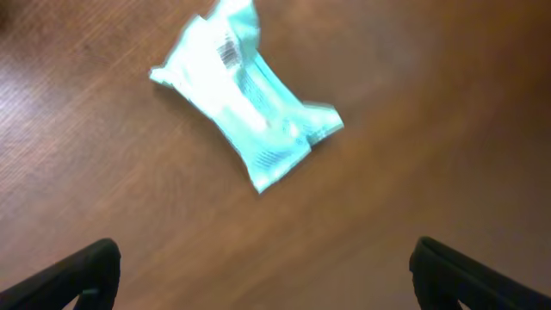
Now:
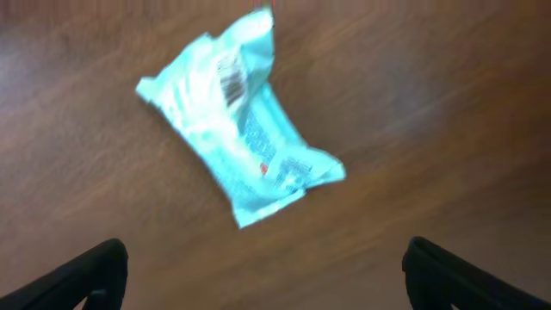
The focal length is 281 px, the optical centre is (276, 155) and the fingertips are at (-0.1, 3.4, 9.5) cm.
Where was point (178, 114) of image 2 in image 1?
[188, 86]
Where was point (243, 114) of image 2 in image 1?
[242, 77]
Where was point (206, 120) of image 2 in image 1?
[211, 85]
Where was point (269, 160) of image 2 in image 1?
[272, 118]
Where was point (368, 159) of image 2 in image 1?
[363, 109]
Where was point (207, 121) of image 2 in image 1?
[212, 86]
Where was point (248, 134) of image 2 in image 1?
[250, 95]
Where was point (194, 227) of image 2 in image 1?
[217, 202]
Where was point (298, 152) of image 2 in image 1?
[297, 110]
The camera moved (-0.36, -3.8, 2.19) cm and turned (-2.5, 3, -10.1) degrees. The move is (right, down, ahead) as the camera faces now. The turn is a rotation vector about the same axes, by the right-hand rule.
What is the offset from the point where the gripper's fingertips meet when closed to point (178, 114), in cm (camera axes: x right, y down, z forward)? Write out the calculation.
In image 1: (188, 86)
Lens distortion: small
Corrected for the turn = (188, 86) rotated by (2.5, -3, 10.1) degrees = (185, 55)
Shift in y = 55 − 114 = -59 px
Pixels from centre = 55 − 155 = -100 px
Depth = (focal length × move down − pixels from centre × move ahead) / shift = (281 × (-3.8) − (-100) × 2.19) / (-59) = (-1067.8 − (-219)) / (-59) = -848.8 / (-59) = 14.4 cm
Right of the camera = (x − centre x) × depth / focal length = (178 − 276) × 14.4 / 281 = -5.0 cm
Down from the camera = (y − centre y) × depth / focal length = (114 − 155) × 14.4 / 281 = -2.1 cm
From the fingertips = (right, down, depth) − fingertips = (-5.0, -2.1, 14.4) − (-0.1, 3.4, 9.5) = (-4.9, -5.5, 4.9) cm
Between the fingers? no
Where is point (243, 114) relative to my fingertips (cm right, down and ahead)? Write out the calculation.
In image 1: (242, 77)
Lens distortion: small
Corrected for the turn = (242, 77) rotated by (2.5, -3, 10.1) degrees = (242, 57)
Shift in y = 57 − 114 = -57 px
Pixels from centre = 57 − 155 = -98 px
Depth = (focal length × move down − pixels from centre × move ahead) / shift = (281 × (-3.8) − (-98) × 2.19) / (-57) = (-1067.8 − (-214.62)) / (-57) = -853.18 / (-57) = 15.0 cm
Right of the camera = (x − centre x) × depth / focal length = (243 − 276) × 15.0 / 281 = -1.8 cm
Down from the camera = (y − centre y) × depth / focal length = (114 − 155) × 15.0 / 281 = -2.2 cm
From the fingertips = (right, down, depth) − fingertips = (-1.8, -2.2, 15.0) − (-0.1, 3.4, 9.5) = (-1.7, -5.6, 5.5) cm
Between the fingers? no
